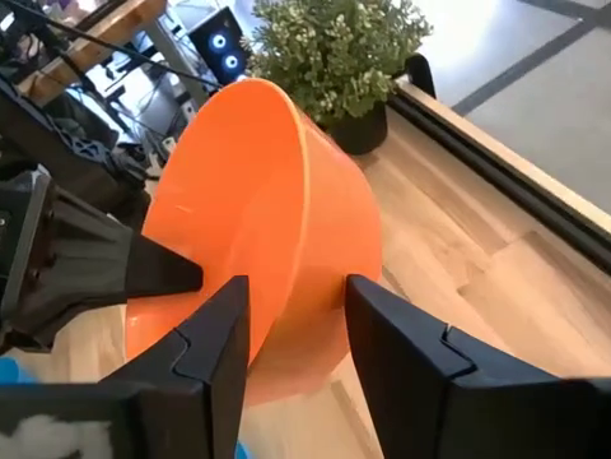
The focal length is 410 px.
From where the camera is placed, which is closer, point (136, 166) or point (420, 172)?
point (420, 172)

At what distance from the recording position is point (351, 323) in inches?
3.94

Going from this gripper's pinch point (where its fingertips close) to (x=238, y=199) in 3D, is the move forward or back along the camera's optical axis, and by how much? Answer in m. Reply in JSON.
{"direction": "forward", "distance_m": 0.088}

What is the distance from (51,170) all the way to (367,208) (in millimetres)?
434

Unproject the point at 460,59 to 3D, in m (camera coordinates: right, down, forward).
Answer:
(0.637, -0.705, 1.771)

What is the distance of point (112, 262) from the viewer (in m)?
0.17

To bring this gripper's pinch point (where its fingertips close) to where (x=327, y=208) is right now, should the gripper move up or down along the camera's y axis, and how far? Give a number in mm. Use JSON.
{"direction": "up", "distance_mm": 24}

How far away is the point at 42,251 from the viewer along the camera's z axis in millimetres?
155

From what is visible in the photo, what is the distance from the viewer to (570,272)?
1.169 ft

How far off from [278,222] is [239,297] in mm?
92

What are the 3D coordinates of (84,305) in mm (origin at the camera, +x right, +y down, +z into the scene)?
(-100, 34, 179)

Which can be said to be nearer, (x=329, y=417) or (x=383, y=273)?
(x=329, y=417)

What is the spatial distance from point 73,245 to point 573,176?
1444mm

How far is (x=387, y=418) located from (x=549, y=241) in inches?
13.90

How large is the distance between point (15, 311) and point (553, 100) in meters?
1.71

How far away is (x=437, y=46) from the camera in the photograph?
1879 millimetres

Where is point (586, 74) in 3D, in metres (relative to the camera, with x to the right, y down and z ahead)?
(0.950, -0.526, 1.486)

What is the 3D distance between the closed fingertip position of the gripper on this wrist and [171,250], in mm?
98

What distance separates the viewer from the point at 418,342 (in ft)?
0.23

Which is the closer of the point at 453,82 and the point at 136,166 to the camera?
the point at 136,166

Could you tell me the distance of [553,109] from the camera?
1.46 m

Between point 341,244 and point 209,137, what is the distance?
0.10 meters

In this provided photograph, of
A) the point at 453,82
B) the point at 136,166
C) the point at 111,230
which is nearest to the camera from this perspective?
the point at 111,230

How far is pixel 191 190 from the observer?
0.20 metres

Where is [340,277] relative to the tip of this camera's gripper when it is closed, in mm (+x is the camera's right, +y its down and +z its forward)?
(9, -6, 2)

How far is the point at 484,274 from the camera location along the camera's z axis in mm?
381

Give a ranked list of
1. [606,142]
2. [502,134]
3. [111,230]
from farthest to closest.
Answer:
[502,134] > [606,142] > [111,230]
